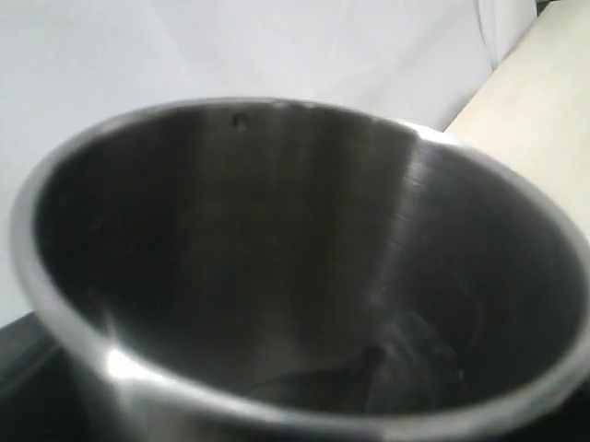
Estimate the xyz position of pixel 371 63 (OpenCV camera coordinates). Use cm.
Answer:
(8.9, -15.6, 51.7)

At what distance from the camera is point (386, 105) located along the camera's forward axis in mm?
539

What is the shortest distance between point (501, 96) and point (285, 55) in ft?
1.137

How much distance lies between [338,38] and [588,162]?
0.276m

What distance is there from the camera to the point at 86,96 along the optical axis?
32.1 cm

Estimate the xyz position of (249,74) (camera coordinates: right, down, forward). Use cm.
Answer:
(-3.9, -11.4, 40.9)

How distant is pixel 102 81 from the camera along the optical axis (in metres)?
0.328

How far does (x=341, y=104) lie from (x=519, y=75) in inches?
12.61

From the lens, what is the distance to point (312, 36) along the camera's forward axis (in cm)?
45.5

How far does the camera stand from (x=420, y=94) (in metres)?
0.581

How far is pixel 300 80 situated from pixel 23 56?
23.8 cm

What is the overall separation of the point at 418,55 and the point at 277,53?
22.9 cm

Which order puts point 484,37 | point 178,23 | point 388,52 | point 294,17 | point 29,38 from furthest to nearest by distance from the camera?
point 484,37
point 388,52
point 294,17
point 178,23
point 29,38

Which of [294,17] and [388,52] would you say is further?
[388,52]

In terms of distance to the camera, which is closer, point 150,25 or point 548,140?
point 150,25

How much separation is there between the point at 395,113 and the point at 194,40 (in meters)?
0.271

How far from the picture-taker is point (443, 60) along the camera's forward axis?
1.994ft

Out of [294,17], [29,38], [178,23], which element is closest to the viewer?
[29,38]

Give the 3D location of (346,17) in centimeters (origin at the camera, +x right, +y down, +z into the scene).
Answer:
(5.6, -19.5, 48.4)

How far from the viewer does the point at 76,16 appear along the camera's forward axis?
1.033ft

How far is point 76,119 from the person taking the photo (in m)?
0.318

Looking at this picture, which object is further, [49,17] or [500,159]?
[500,159]

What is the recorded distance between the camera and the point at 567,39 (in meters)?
0.674
